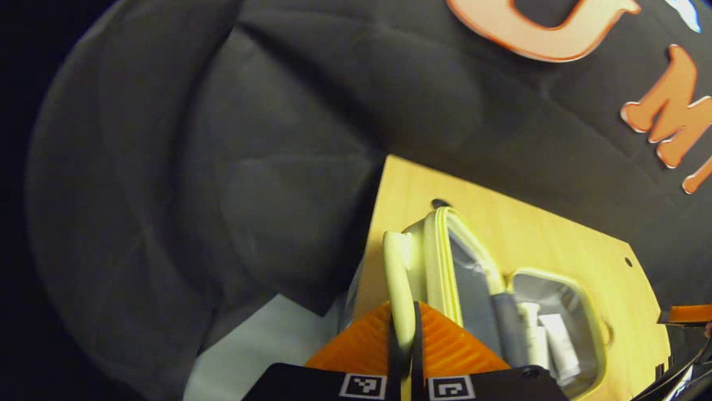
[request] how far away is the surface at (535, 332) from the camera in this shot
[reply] 30.0 cm
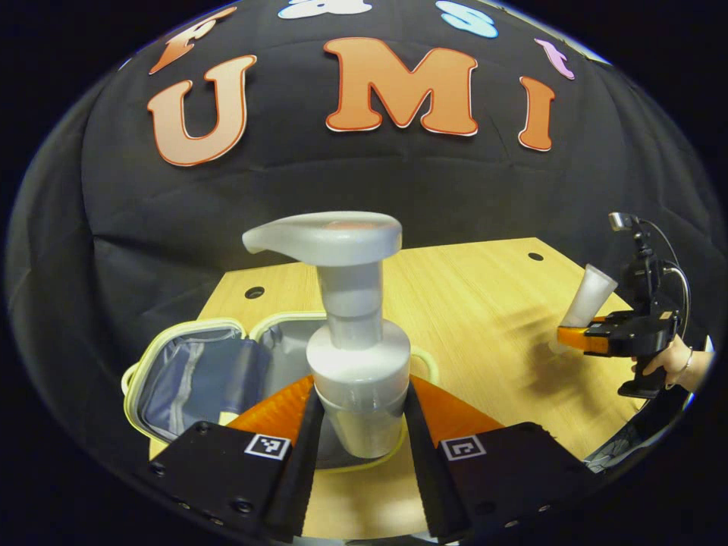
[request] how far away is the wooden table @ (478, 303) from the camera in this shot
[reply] 51.6 cm
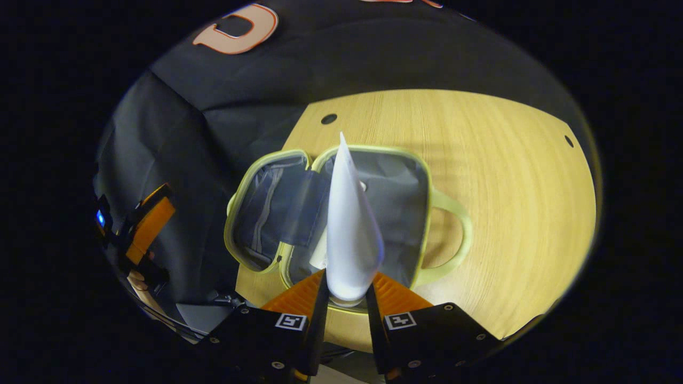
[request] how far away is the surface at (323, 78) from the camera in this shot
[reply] 38.8 cm
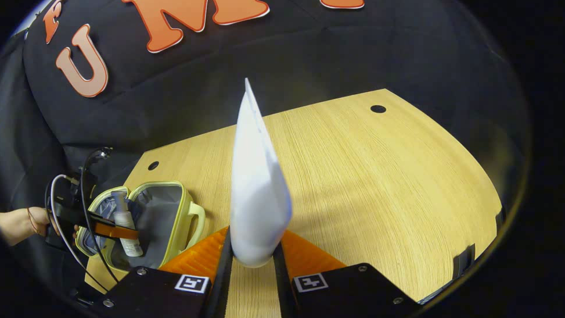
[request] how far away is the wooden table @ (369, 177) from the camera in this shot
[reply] 38.1 cm
